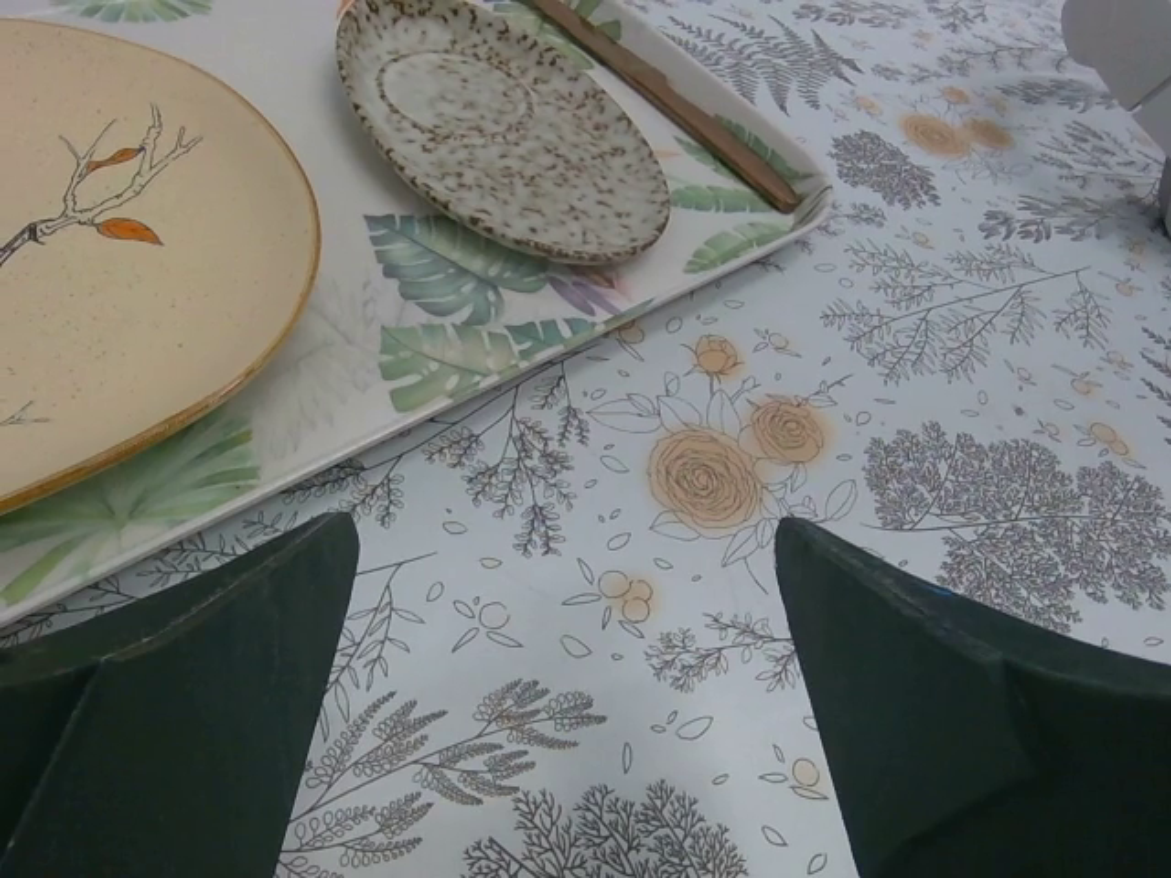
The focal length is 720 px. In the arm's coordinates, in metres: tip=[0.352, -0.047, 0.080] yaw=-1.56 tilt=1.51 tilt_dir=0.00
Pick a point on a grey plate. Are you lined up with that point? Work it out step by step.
Grey plate: pixel (504, 128)
Going straight down, the gripper lands at: (524, 640)
Offset right in the image ≈ -0.021 m
Offset up in the image ≈ 0.213 m
Image right, in the arm's axes = (cos(yaw), sin(yaw)) = (cos(-1.56), sin(-1.56)) = (0.011, -1.000)
Image up, in the arm's axes = (-sin(yaw), cos(yaw)) = (1.000, 0.011)
Move = offset right · image right + offset up · image up = -0.021 · (0.011, -1.000) + 0.213 · (1.000, 0.011) = (0.213, 0.023) m
New position = tip + move = (0.352, -0.047) + (0.213, 0.023) = (0.565, -0.024) m
Length of the move = √(0.213² + 0.023²) = 0.214 m
Lined up (within 0.02 m)? 0.214 ≥ 0.02, so no
